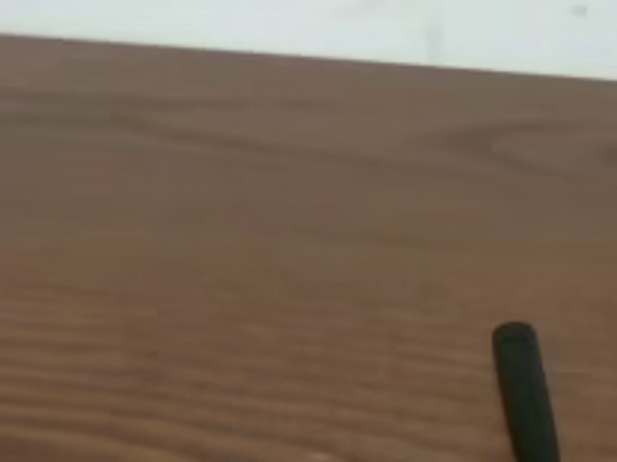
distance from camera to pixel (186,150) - 53.2cm
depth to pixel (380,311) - 40.4cm
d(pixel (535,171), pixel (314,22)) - 18.7cm
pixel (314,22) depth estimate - 61.1cm
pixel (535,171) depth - 49.7cm
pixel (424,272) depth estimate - 42.5cm
